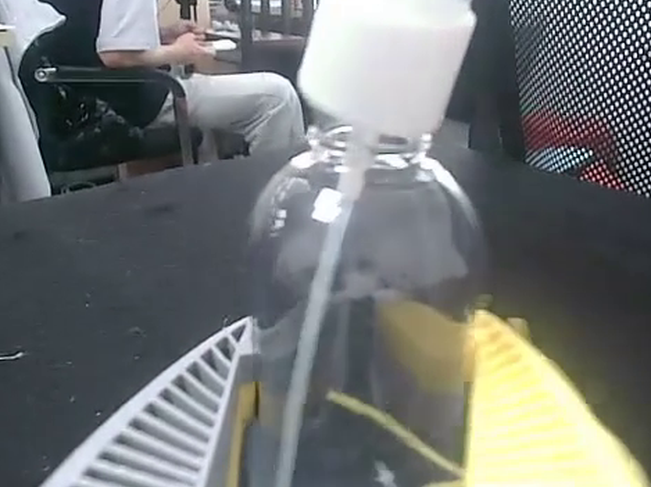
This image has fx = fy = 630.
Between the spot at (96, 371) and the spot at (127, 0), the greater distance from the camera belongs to the spot at (127, 0).
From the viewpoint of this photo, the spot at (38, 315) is 25.9 cm away.
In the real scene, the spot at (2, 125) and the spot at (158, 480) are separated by 130.7 cm, point to point.
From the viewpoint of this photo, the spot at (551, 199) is 40.5 cm away.
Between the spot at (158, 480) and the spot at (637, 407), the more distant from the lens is the spot at (637, 407).
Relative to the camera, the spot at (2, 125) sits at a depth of 122.2 cm.
